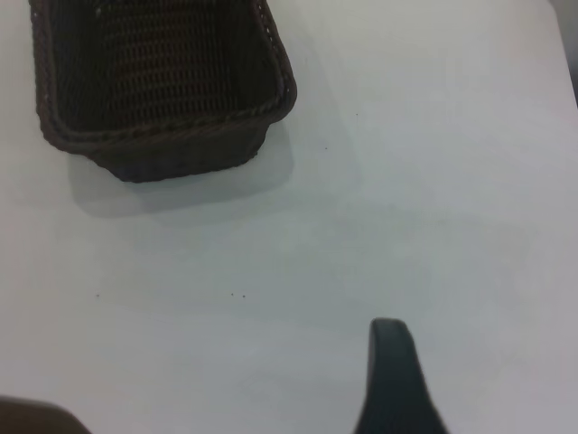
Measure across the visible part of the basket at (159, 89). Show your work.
True span: about 19.7 cm
Edges: (36, 91), (296, 91)
Span in pixels = 296 - 36 = 260 px
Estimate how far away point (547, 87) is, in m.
0.62
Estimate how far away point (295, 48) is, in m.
0.62
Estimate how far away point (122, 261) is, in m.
0.47
